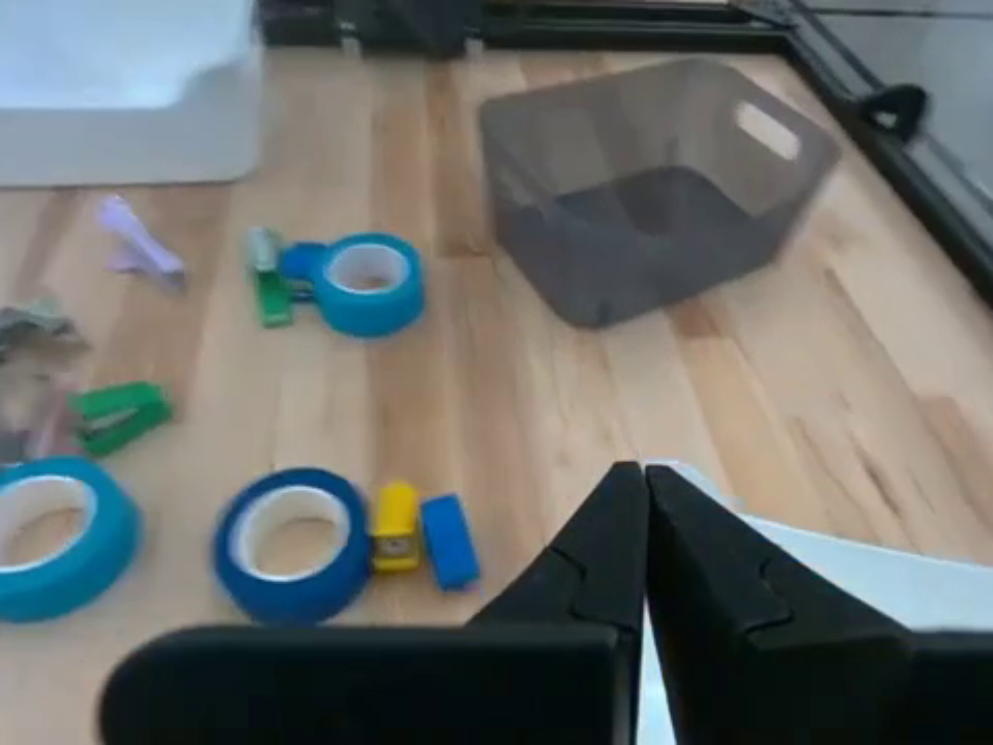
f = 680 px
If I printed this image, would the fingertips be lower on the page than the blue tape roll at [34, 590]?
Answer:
No.
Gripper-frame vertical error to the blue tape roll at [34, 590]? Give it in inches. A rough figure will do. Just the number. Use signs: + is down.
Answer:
4
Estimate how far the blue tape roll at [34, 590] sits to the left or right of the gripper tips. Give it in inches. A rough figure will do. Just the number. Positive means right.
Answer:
-8
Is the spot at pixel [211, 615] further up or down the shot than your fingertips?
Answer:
Down.
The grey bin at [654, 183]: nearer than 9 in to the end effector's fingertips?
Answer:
No.
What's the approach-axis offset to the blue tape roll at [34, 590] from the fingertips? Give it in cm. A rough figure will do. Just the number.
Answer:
11
